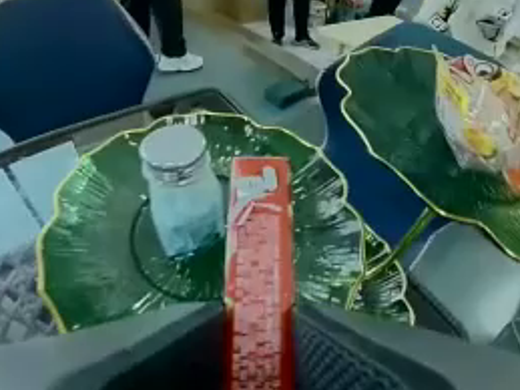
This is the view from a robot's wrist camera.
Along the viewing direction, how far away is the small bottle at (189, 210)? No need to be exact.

6 inches

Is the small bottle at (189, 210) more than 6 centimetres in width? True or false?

false

